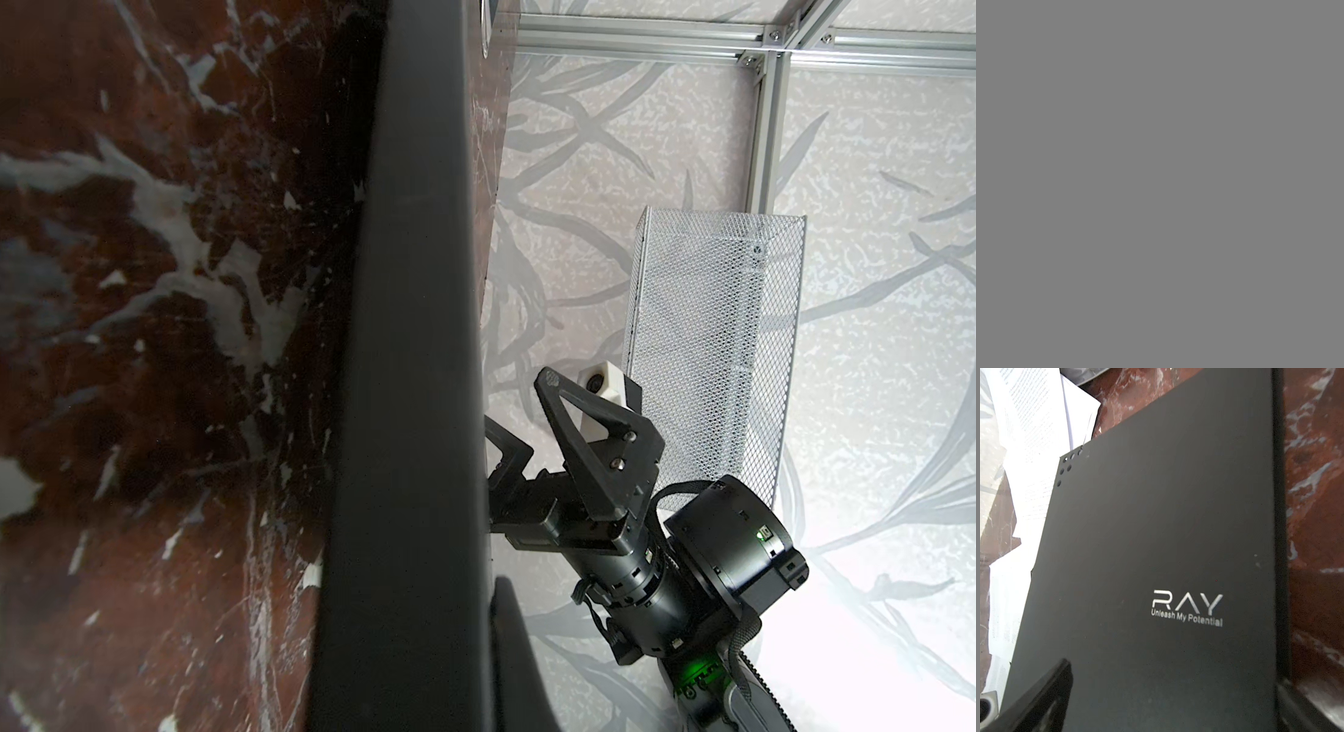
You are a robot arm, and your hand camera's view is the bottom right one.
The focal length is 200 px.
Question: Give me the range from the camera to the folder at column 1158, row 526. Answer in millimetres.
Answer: 134

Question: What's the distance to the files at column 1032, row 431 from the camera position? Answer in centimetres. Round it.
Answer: 34

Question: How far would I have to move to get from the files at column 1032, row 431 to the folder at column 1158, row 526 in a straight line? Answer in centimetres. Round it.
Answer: 34

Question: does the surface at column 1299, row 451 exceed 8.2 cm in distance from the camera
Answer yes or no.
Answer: yes

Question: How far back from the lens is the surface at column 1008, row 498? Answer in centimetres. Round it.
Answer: 45

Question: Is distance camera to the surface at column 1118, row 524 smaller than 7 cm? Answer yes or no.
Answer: no

